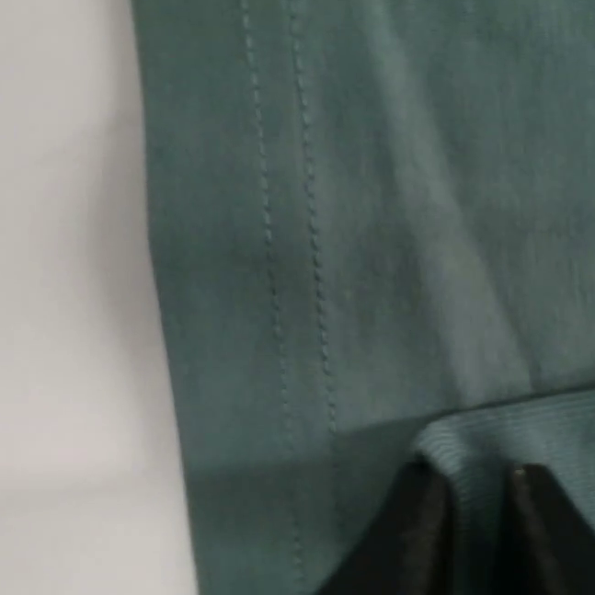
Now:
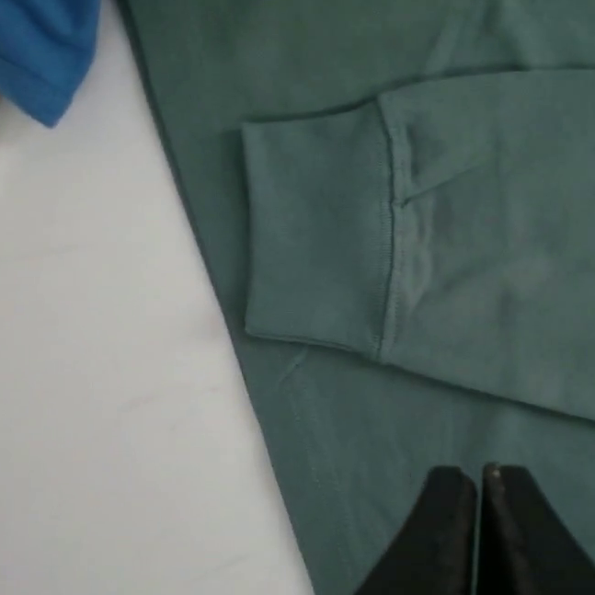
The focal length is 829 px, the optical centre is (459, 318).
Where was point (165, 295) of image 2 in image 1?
out of view
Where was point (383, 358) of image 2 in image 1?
out of view
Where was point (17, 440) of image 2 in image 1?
out of view
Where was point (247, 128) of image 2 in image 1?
out of view
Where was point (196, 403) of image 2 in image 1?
out of view
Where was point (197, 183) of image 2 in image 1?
out of view
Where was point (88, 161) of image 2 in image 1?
out of view
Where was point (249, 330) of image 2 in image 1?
out of view
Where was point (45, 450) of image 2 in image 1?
out of view
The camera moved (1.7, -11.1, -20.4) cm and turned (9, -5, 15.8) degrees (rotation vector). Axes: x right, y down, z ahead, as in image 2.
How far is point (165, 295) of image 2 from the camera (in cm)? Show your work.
In image 1: out of view, so can't triangulate
Depth ≈ 32.3 cm
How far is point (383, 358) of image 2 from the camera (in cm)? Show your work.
In image 1: out of view, so can't triangulate
Depth ≈ 31.8 cm
